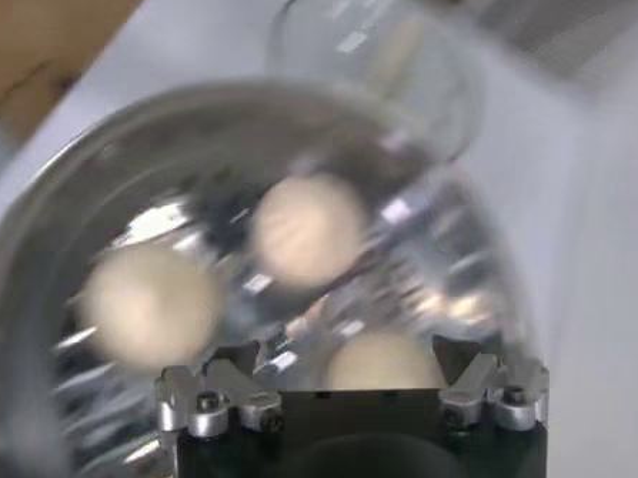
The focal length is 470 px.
Input: How far is the surface at (438, 57) beyond the surface at (179, 428) as seen from the camera? (Unit: metres) Leave out the unit.
Output: 0.513
Input: Which sits closer to the camera, the surface at (261, 465) or the surface at (360, 411), in this frame?
Output: surface at (261, 465)
Input: How far back from the lens is the surface at (297, 46)? (Unit: metres) Leave out the unit.
Output: 0.598
